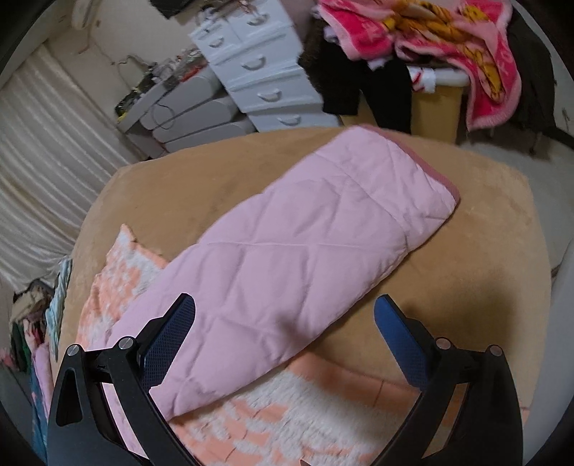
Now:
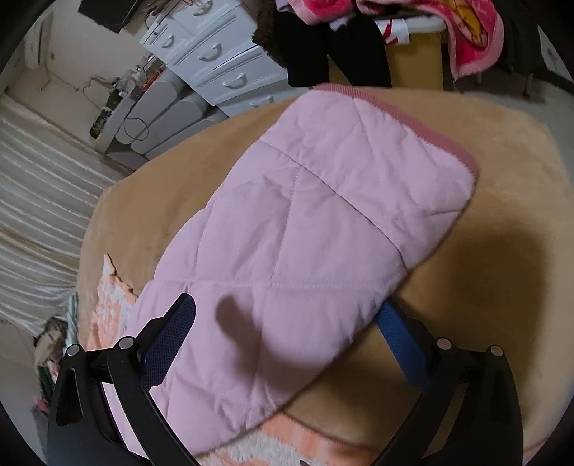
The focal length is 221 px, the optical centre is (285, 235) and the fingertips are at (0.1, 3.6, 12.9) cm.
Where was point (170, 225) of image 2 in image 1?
[219, 203]
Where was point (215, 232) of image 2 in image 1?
[280, 208]
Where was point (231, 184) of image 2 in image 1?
[292, 179]
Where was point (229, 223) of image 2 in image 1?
[293, 204]
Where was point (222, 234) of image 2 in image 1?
[286, 210]
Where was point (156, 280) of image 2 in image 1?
[203, 244]
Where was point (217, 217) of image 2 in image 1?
[283, 199]
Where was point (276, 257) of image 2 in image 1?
[329, 228]
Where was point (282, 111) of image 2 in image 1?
[332, 136]
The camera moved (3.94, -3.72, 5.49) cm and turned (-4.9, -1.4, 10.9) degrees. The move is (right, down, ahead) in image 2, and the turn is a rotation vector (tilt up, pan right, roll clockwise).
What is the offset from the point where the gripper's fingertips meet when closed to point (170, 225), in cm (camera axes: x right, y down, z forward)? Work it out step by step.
Match in image 1: (219, 203)
Lens distortion: too large to triangulate
Depth by eye ~ 22.6 cm
Right of the camera ~ -13.0 cm
Down from the camera ~ -1.1 cm
From the fingertips = (right, down, depth) - fingertips = (-13.0, -1.1, 22.6) - (0.1, 3.6, 12.9) = (-13.1, -4.7, 9.7) cm
Between the fingers? no
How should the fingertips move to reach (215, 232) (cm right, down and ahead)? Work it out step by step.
Match in image 1: (280, 208)
Lens distortion: small
Without the rotation = (280, 208) rotated by (4.9, 1.4, -10.9) degrees = (278, 190)
Shift in x = 278 - 215 = 63 px
Pixels from centre = 278 - 285 = -7 px
Depth = (focal length * move right - pixels from centre * move ahead) / shift = (221 * 3.94 - (-7) * 5.49) / 63 = (870.74 - (-38.43)) / 63 = 909.17 / 63 = 14.4 cm
Right of the camera = (x - centre x) * depth / focal length = (215 - 285) * 14.4 / 221 = -4.6 cm
Down from the camera = (y - centre y) * depth / focal length = (232 - 235) * 14.4 / 221 = -0.2 cm
From the fingertips = (right, down, depth) - fingertips = (-4.6, -0.2, 14.4) - (0.1, 3.6, 12.9) = (-4.7, -3.8, 1.5) cm
Between the fingers? no
